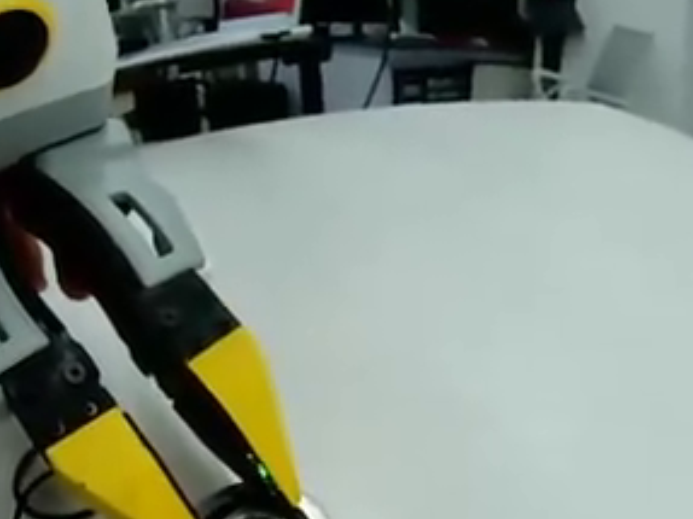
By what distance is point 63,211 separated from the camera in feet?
0.42

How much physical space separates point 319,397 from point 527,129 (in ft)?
1.65

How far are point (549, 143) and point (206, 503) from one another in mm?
516

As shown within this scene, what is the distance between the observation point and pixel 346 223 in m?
0.32

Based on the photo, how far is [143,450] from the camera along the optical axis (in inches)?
4.09

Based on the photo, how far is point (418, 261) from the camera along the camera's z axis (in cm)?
28.0

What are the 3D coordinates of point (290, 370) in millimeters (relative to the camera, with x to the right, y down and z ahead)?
(-22, 44, 199)

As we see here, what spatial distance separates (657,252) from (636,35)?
6.373ft

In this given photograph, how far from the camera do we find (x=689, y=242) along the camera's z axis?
1.057 ft

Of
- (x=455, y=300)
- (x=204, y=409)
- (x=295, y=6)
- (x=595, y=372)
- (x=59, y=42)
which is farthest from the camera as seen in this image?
(x=295, y=6)

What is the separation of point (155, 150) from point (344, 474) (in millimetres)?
450

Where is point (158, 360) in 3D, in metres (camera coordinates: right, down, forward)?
(-0.050, 0.026, 0.127)

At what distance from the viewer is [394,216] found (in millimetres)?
334

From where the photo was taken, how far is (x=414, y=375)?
19.8 centimetres

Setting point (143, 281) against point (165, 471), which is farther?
point (143, 281)

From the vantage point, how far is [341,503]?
14.5cm

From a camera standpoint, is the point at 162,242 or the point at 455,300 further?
the point at 455,300

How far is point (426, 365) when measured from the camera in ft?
0.67

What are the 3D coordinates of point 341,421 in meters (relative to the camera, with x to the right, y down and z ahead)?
(-0.001, 0.057, 0.175)

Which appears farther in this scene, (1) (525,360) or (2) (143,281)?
(1) (525,360)

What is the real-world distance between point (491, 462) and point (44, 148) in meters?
0.17

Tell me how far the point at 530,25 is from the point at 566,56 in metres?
0.22

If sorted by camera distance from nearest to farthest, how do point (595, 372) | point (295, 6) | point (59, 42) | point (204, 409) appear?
point (59, 42), point (204, 409), point (595, 372), point (295, 6)
